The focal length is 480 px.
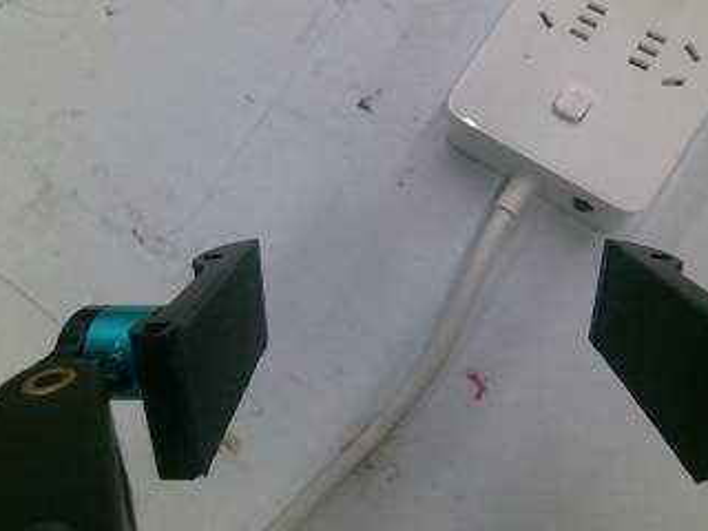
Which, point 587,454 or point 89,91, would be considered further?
point 89,91

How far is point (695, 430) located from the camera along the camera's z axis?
0.076 metres

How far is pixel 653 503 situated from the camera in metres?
0.174

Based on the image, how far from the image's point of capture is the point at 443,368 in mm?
199

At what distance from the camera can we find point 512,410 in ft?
0.623

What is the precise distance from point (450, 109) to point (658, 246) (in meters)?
0.102

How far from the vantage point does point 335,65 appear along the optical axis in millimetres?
233

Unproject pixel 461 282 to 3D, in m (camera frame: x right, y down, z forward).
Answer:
(0.046, 0.007, 0.201)

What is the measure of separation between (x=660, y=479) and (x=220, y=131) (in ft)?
0.798

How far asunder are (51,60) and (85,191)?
80 mm

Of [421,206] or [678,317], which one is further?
[421,206]

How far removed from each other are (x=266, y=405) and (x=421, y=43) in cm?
18.1

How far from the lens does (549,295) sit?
0.636ft

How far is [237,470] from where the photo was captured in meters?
0.210

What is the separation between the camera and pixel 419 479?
0.635 ft

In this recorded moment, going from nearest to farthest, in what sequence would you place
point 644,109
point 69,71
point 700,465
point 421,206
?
point 700,465 → point 644,109 → point 421,206 → point 69,71

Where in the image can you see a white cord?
(439,357)

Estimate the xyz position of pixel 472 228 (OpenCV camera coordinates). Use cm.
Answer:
(5.1, -1.6, 20.5)
